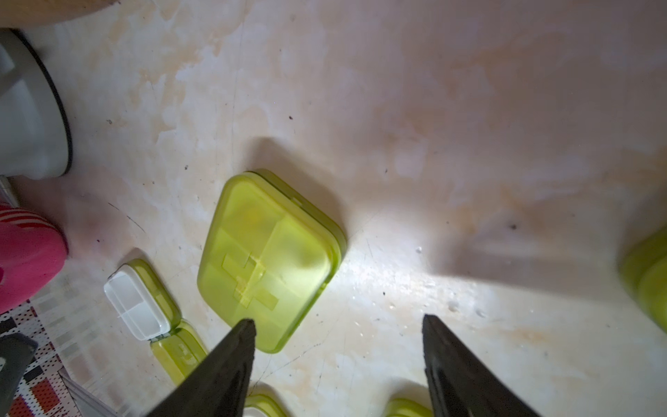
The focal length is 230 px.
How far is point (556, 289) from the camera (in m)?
0.094
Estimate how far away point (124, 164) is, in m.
0.182
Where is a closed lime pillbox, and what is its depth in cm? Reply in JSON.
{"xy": [267, 256], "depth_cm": 12.0}
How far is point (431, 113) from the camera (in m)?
0.093
